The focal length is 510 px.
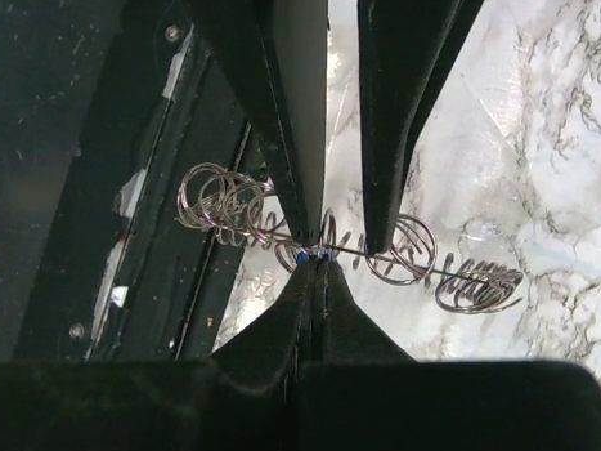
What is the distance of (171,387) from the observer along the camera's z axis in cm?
3.4

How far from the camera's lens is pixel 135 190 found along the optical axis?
39.6 cm

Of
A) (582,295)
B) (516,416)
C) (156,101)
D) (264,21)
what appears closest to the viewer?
(516,416)

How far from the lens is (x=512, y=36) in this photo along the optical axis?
1.139 ft

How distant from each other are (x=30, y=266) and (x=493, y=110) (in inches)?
14.65

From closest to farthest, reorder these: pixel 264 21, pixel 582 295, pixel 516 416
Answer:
pixel 516 416, pixel 264 21, pixel 582 295

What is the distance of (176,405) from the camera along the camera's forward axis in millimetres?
34

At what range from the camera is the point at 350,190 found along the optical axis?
367 millimetres

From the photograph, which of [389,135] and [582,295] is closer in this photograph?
[389,135]

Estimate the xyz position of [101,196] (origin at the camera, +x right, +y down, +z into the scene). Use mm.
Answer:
(-153, -23, 401)

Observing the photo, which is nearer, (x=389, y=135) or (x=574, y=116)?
(x=389, y=135)

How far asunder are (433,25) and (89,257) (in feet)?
1.233

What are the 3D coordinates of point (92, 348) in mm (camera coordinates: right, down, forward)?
(-158, 93, 400)

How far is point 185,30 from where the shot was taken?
391 millimetres

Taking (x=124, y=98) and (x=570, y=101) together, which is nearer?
(x=570, y=101)

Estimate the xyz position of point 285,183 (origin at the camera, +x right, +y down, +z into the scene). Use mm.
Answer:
(-3, -10, 115)

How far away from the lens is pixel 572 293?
33.6 centimetres

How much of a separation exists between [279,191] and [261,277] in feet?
0.872

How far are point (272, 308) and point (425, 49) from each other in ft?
0.197

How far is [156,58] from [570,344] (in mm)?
370

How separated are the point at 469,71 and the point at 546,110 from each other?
0.061 metres

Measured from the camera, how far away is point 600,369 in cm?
33.2

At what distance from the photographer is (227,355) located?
0.280 feet
